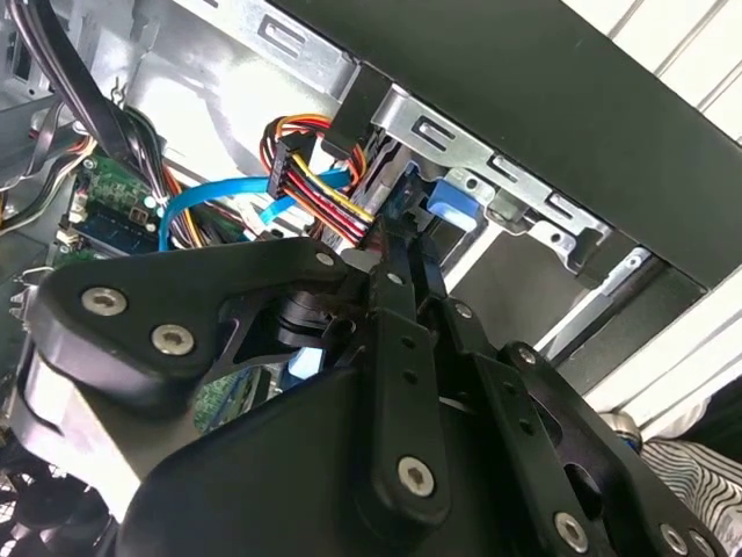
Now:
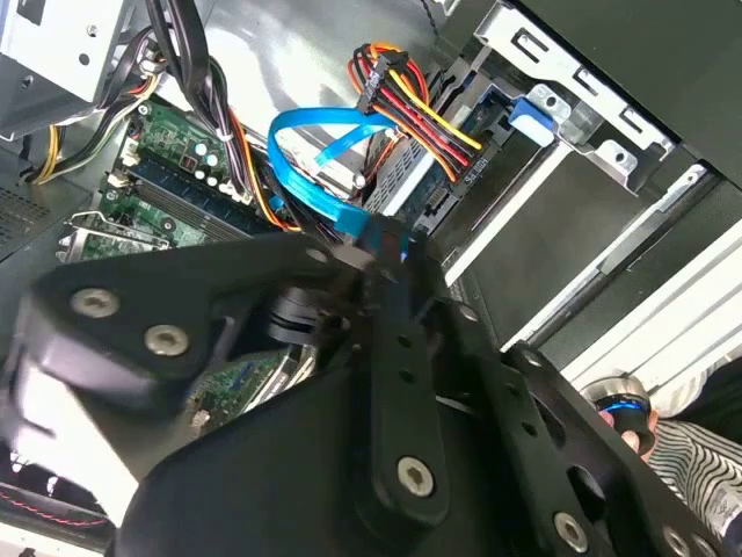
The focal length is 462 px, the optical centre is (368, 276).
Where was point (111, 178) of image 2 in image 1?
[60, 234]
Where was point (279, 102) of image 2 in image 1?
[231, 149]
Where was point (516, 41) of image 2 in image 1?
[417, 129]
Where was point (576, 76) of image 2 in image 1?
[491, 162]
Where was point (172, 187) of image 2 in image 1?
[120, 243]
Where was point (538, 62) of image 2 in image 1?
[445, 149]
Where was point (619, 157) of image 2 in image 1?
[555, 237]
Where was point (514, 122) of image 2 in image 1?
[432, 208]
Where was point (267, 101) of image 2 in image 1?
[217, 149]
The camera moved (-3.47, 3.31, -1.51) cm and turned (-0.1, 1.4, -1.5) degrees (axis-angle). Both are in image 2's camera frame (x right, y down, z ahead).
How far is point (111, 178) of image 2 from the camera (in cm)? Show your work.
In image 1: (60, 234)
Lens distortion: small
Without the rotation = (60, 234) rotated by (0.1, -1.4, 1.5) degrees = (45, 224)
Shift in x = 45 - 111 = -66 px
Pixels from centre = 45 - 368 = -323 px
Depth = (focal length * move right - pixels from centre * move ahead) / shift = (462 * (-3.47) - (-323) * (-1.51)) / (-66) = (-1603.14 - 487.73) / (-66) = -2090.87 / (-66) = 31.7 cm
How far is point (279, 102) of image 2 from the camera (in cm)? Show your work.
In image 1: (231, 149)
Lens distortion: small
Without the rotation = (231, 149) rotated by (0.1, -1.4, 1.5) degrees = (222, 143)
Shift in x = 222 - 279 = -57 px
Pixels from centre = 222 - 368 = -146 px
Depth = (focal length * move right - pixels from centre * move ahead) / shift = (462 * (-3.47) - (-146) * (-1.51)) / (-57) = (-1603.14 - 220.46) / (-57) = -1823.6 / (-57) = 32.0 cm
